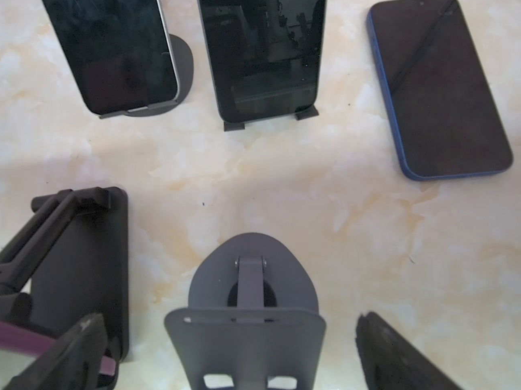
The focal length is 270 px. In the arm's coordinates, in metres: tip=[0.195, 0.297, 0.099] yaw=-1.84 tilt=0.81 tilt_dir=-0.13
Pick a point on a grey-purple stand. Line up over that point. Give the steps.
Grey-purple stand: at (248, 329)
Spot straight below the gripper: (225, 330)
Offset right in the image ≈ 0.009 m
Offset up in the image ≈ -0.001 m
Image right, in the arm's axes = (cos(yaw), sin(yaw)) = (cos(-1.84), sin(-1.84)) = (-0.266, -0.964)
Image up, in the arm's axes = (-sin(yaw), cos(yaw)) = (0.964, -0.266)
Move = offset right × image right + offset up × image up = 0.009 × (-0.266, -0.964) + (-0.001) × (0.964, -0.266) = (-0.003, -0.008) m
New position = tip + move = (0.195, 0.297) + (-0.003, -0.008) = (0.192, 0.289) m
Distance to move = √((-0.003)² + (-0.008)²) = 0.009 m
Lined up before moving (within 0.02 m)? 0.009 < 0.02, so yes
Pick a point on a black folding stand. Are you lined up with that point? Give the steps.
Black folding stand: at (68, 250)
Spot straight below the gripper: (225, 330)
Offset right in the image ≈ -0.133 m
Offset up in the image ≈ 0.033 m
Image right, in the arm's axes = (cos(yaw), sin(yaw)) = (cos(-1.84), sin(-1.84)) = (-0.266, -0.964)
Image up, in the arm's axes = (-sin(yaw), cos(yaw)) = (0.964, -0.266)
Move = offset right × image right + offset up × image up = -0.133 × (-0.266, -0.964) + 0.033 × (0.964, -0.266) = (0.067, 0.119) m
New position = tip + move = (0.195, 0.297) + (0.067, 0.119) = (0.262, 0.416) m
Distance to move = √(0.067² + 0.119²) = 0.137 m
Lined up (within 0.02 m)? 0.137 ≥ 0.02, so no
